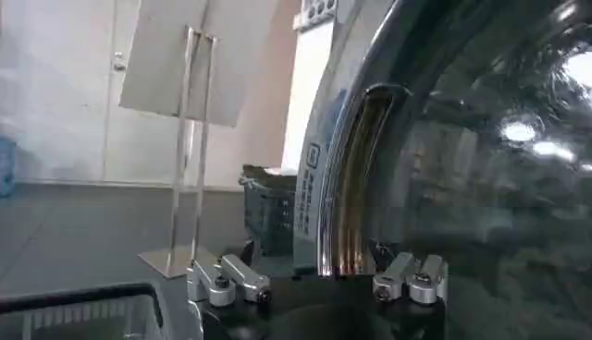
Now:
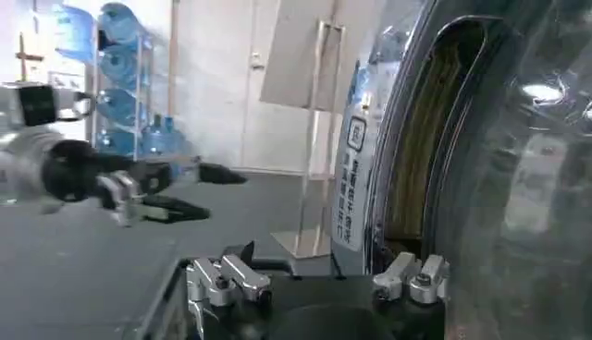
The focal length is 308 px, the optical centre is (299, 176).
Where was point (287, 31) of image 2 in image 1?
[151, 33]
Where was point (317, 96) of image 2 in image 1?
[188, 104]
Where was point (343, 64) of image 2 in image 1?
[215, 73]
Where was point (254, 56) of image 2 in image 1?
[117, 56]
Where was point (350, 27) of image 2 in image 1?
[221, 41]
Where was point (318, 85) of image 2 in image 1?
[189, 93]
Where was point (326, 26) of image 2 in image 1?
[196, 34]
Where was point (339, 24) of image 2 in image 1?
[209, 34]
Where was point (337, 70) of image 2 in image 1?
[208, 80]
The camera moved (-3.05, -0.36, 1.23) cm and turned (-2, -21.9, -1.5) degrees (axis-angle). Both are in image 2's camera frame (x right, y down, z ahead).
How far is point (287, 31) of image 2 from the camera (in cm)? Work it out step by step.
In image 1: (151, 33)
Lens distortion: small
Without the rotation = (151, 33) rotated by (2, 21.9, 1.5) degrees = (281, 32)
Parallax in x = 281 - 287 = -6 px, too small to triangulate
Estimated depth ≈ 129.0 cm
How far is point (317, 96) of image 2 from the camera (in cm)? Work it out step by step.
In image 1: (188, 104)
Lens distortion: small
Without the rotation = (188, 104) rotated by (2, 21.9, 1.5) degrees = (312, 96)
Parallax in x = 312 - 317 = -5 px, too small to triangulate
Estimated depth ≈ 145.2 cm
